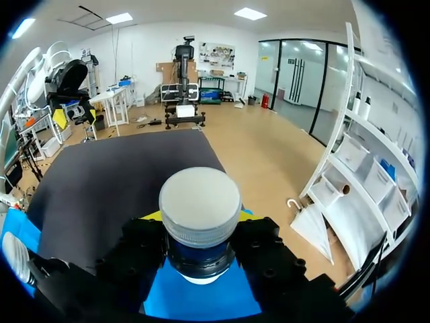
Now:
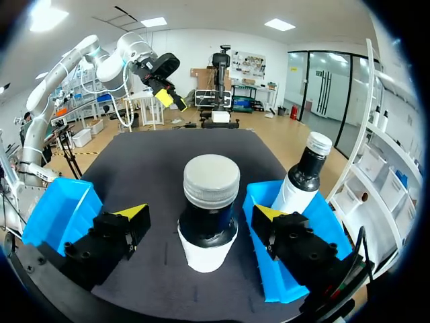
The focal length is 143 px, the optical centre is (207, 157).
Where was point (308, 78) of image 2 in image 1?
[280, 66]
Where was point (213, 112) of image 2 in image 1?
[177, 107]
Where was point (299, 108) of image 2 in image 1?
[270, 96]
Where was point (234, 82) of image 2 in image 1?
[201, 74]
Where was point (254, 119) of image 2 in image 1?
[223, 110]
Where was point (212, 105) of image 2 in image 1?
[177, 99]
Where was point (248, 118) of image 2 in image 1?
[217, 109]
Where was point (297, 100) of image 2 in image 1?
[268, 89]
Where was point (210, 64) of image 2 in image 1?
[174, 57]
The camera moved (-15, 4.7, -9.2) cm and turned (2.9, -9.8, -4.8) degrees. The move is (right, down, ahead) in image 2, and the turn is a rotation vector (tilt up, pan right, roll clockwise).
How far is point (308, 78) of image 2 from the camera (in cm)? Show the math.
Same point in image 1: (280, 66)
Lens distortion: too large to triangulate
Estimated depth ≈ 277.5 cm
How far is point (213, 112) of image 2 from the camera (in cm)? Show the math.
Same point in image 1: (177, 107)
Lens distortion: small
Corrected for the turn = (177, 107) rotated by (-2.9, 9.8, 4.8) degrees = (206, 115)
Parallax in x = 206 - 213 = -7 px, too small to triangulate
Estimated depth ≈ 242.6 cm
